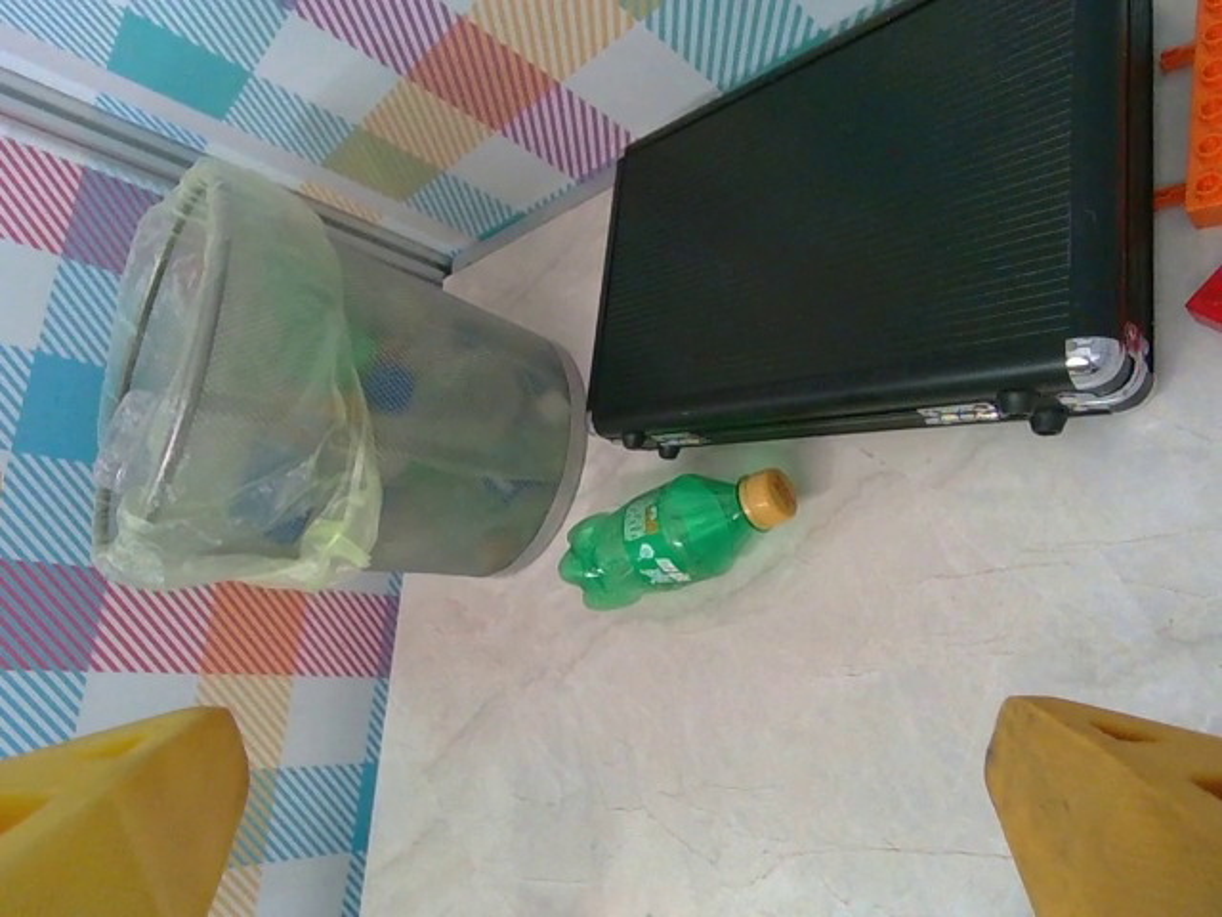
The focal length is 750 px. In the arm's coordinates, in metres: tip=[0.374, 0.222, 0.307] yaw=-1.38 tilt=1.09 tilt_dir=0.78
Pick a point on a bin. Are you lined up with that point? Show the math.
Bin: at (440, 440)
Going straight down, the gripper lands at: (1184, 741)
Gap right in the image: about -0.335 m
Gap up in the image: about 0.192 m
Image right, in the arm's axes = (cos(yaw), sin(yaw)) = (cos(-1.38), sin(-1.38)) = (0.190, -0.982)
Image up, in the arm's axes = (-sin(yaw), cos(yaw)) = (0.982, 0.190)
Move = gap right * image right + gap up * image up = -0.335 * (0.190, -0.982) + 0.192 * (0.982, 0.190) = (0.125, 0.365) m
New position = tip + move = (0.374, 0.222) + (0.125, 0.365) = (0.499, 0.587) m
Length of the move = sqrt(0.125^2 + 0.365^2) = 0.386 m
Lined up (within 0.02 m)? 0.386 >= 0.02, so no
